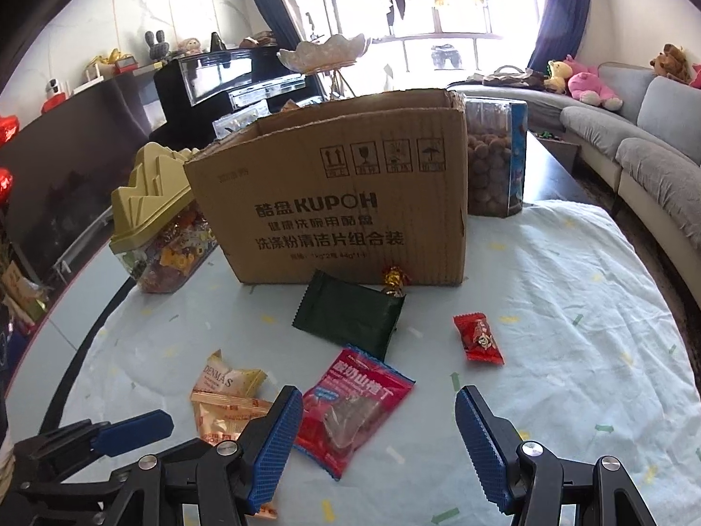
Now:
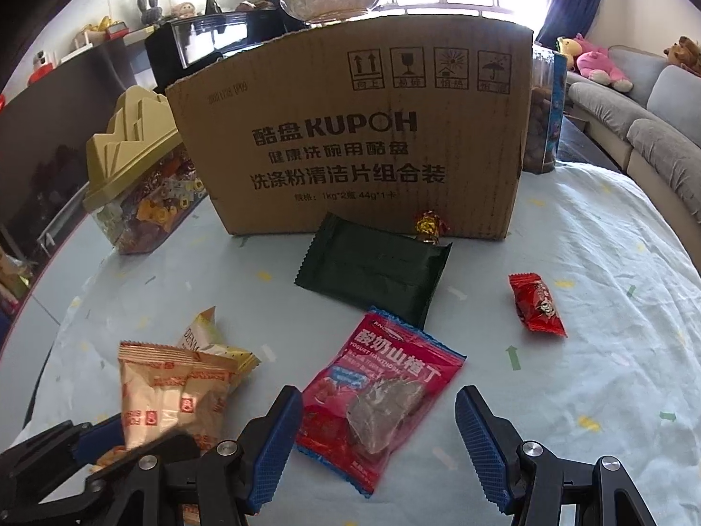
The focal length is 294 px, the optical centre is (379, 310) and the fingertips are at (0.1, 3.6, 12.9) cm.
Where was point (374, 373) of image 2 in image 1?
[344, 392]
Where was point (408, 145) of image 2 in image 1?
[372, 217]
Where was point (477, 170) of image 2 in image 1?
[427, 233]
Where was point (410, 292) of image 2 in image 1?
[375, 333]
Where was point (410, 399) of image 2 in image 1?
[370, 411]
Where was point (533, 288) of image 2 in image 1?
[474, 326]
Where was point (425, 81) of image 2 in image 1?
[379, 168]
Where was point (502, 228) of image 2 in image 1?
[456, 276]
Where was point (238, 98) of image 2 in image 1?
[242, 180]
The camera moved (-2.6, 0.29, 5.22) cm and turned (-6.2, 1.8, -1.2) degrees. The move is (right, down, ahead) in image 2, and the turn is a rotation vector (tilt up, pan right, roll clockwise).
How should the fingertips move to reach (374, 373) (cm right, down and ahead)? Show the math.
Same point in image 1: (344, 392)
Lens distortion: small
Corrected for the turn = (344, 392) rotated by (6.2, -1.8, 1.2) degrees = (334, 358)
Parallax in x = 334 − 374 = -40 px
Pixels from centre = 334 − 379 = -45 px
Depth = (focal length × move right − pixels from centre × move ahead) / parallax = (294 × (-2.6) − (-45) × 5.22) / (-40) = (-764.4 − (-234.9)) / (-40) = -529.5 / (-40) = 13.2 cm
Right of the camera = (x − centre x) × depth / focal length = (374 − 379) × 13.2 / 294 = -0.2 cm
Down from the camera = (y − centre y) × depth / focal length = (373 − 310) × 13.2 / 294 = 2.8 cm
Offset = (right, down, depth) − fingertips = (-0.2, 2.8, 13.2) − (0.1, 3.6, 12.9) = (-0.3, -0.8, 0.3) cm
Would closing now pinch that exact spot? yes
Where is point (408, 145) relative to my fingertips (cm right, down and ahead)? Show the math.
Same point in image 1: (372, 217)
Lens distortion: too large to triangulate
Estimated depth ≈ 14.4 cm
Right of the camera ≈ 1.6 cm
Down from the camera ≈ -9.2 cm
Offset = (right, down, depth) − fingertips = (1.6, -9.2, 14.4) − (0.1, 3.6, 12.9) = (1.5, -12.8, 1.5) cm
Would closing now pinch that exact spot? no
